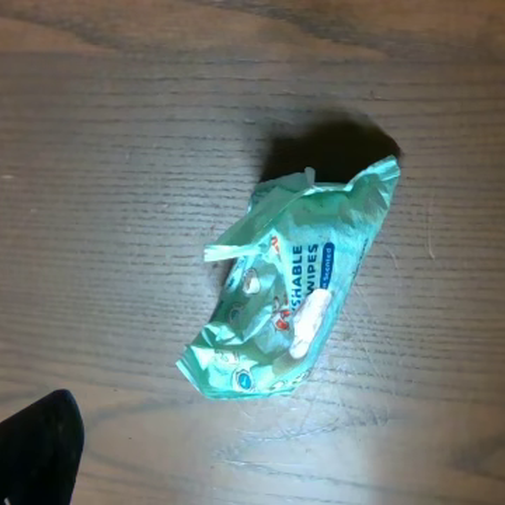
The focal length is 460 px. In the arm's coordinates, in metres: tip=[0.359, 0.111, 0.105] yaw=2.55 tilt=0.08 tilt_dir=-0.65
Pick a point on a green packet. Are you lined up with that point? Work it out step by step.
Green packet: at (298, 240)
Going straight down, the gripper lands at: (313, 269)
Offset right in the image ≈ -0.005 m
Offset up in the image ≈ 0.010 m
Image right, in the arm's axes = (cos(yaw), sin(yaw)) = (cos(2.55), sin(2.55)) = (-0.830, 0.558)
Image up, in the arm's axes = (-sin(yaw), cos(yaw)) = (-0.558, -0.830)
Move = offset right × image right + offset up × image up = -0.005 × (-0.830, 0.558) + 0.010 × (-0.558, -0.830) = (-0.001, -0.011) m
Goal = tip + move = (0.359, 0.111) + (-0.001, -0.011) = (0.358, 0.100) m
Length of the move = √((-0.001)² + (-0.011)²) = 0.011 m
Lined up (within 0.02 m)? 0.011 < 0.02, so yes
